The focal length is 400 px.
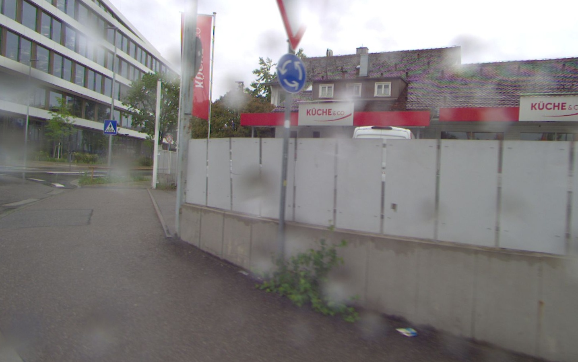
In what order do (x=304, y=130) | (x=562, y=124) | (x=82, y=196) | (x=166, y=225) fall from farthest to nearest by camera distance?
(x=304, y=130)
(x=562, y=124)
(x=82, y=196)
(x=166, y=225)

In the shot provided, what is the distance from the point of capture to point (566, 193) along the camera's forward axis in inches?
123

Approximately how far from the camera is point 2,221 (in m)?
7.01

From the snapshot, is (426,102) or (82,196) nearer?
(82,196)

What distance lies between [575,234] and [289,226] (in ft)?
8.66

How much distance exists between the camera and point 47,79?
170 ft

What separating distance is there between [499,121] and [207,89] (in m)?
13.7

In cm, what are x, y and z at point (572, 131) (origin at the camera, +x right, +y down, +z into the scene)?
(1310, -221, 1766)

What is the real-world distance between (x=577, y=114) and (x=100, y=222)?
17786 mm

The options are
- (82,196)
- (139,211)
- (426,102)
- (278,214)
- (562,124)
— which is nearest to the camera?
(278,214)

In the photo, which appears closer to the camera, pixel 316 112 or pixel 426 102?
pixel 316 112

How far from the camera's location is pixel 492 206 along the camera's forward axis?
339cm

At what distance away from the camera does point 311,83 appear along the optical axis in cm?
433

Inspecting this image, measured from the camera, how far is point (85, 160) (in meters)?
41.7

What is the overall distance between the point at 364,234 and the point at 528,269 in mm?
1461

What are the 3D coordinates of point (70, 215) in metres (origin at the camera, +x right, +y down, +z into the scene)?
(-4.12, 0.63, 7.76)

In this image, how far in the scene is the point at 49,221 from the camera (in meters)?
7.11

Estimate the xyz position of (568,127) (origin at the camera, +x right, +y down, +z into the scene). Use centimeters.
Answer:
(1299, -235, 1773)

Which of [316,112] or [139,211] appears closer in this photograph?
[139,211]

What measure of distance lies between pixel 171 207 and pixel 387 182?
7031 millimetres

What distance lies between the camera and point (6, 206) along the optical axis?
358 inches

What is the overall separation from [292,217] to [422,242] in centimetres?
144

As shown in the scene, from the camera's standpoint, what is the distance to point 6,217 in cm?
736
